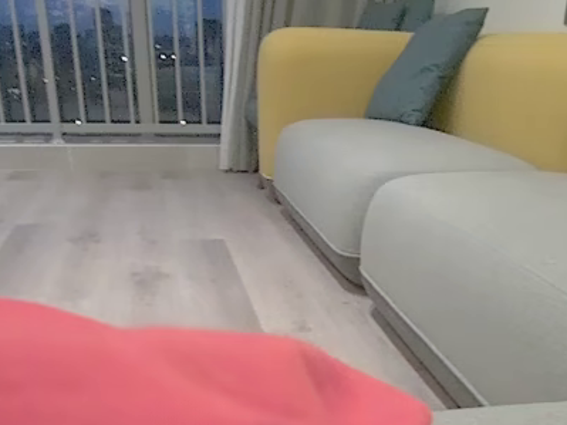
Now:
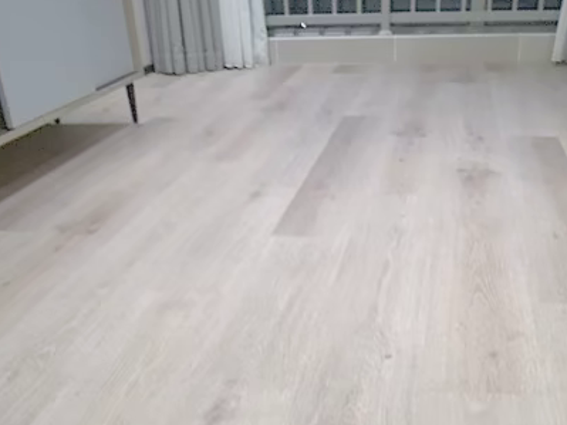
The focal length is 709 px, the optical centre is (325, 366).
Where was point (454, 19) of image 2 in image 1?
[125, 130]
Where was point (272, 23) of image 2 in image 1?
out of view
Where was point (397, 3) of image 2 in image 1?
[66, 114]
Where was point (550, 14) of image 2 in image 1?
[213, 128]
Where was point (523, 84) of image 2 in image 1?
[194, 191]
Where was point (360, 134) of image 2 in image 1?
[35, 242]
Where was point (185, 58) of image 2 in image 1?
out of view
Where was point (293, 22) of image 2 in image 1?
out of view
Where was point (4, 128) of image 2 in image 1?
out of view
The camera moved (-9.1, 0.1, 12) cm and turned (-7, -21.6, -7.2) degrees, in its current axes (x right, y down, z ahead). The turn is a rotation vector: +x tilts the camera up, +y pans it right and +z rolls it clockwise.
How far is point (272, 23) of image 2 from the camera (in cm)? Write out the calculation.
Same point in image 1: out of view, so can't triangulate
Estimated depth ~ 387.6 cm
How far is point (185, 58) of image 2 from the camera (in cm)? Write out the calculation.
Same point in image 1: out of view, so can't triangulate
Estimated depth ~ 358.5 cm
